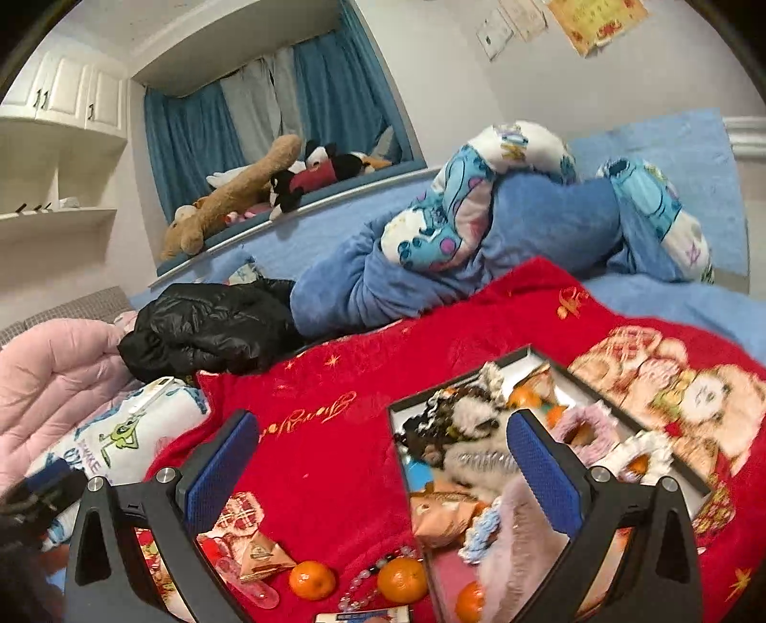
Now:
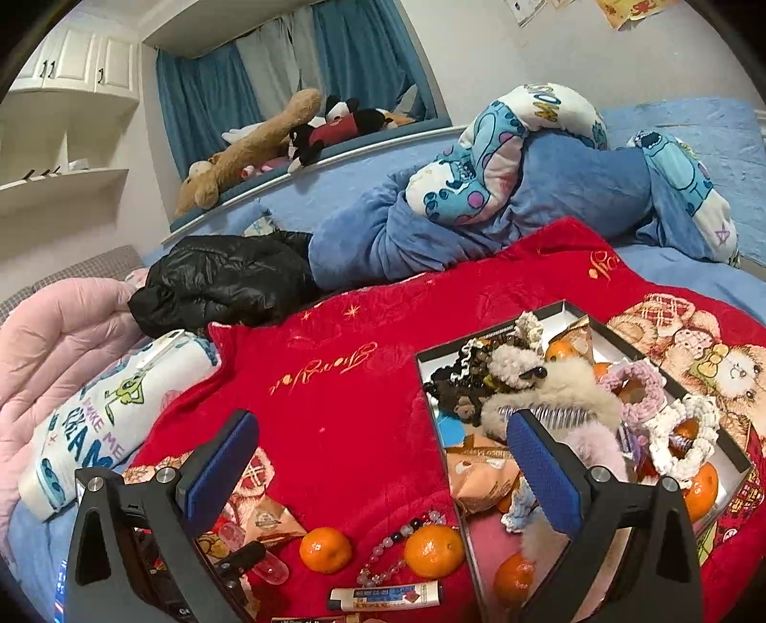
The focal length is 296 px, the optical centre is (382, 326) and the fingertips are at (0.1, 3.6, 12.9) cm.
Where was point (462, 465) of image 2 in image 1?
[422, 508]
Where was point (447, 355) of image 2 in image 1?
[416, 405]
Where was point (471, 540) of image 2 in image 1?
[434, 570]
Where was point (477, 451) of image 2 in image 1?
[436, 495]
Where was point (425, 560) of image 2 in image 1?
[394, 588]
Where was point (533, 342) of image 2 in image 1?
[494, 391]
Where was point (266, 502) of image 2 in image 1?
[259, 538]
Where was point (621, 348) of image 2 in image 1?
[583, 388]
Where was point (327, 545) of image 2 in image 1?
[313, 575]
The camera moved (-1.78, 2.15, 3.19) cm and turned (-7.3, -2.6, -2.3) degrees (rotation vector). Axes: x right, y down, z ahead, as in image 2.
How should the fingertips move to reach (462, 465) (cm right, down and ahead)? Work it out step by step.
In image 1: (422, 508)
Lens distortion: too large to triangulate
Depth: about 16.8 cm
Right of the camera: about 5.1 cm
Down from the camera: about 8.8 cm
From the fingertips = (right, down, depth) - fingertips = (5.1, 8.8, 16.8) - (0.1, 3.6, 12.9) = (5.0, 5.2, 3.9) cm
If I closed now, would that point be between the fingertips? no
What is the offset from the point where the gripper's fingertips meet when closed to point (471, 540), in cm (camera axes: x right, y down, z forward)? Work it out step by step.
In image 1: (434, 570)
Lens distortion: too large to triangulate
Depth: about 15.7 cm
Right of the camera: about 6.2 cm
Down from the camera: about 14.7 cm
From the fingertips = (right, down, depth) - fingertips = (6.2, 14.7, 15.7) - (0.1, 3.6, 12.9) = (6.1, 11.1, 2.8) cm
If I closed now, would that point be between the fingertips? no
